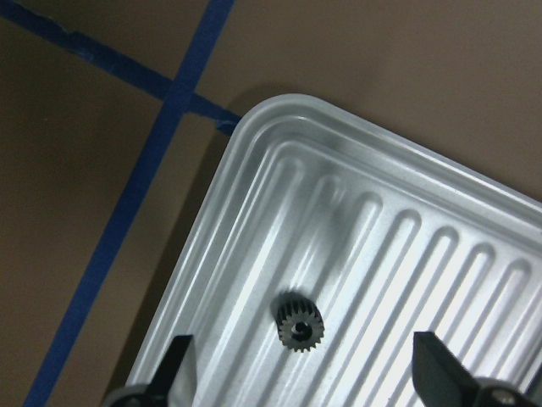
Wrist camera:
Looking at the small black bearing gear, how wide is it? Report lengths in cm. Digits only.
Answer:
2.1
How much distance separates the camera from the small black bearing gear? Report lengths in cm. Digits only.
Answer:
18.0
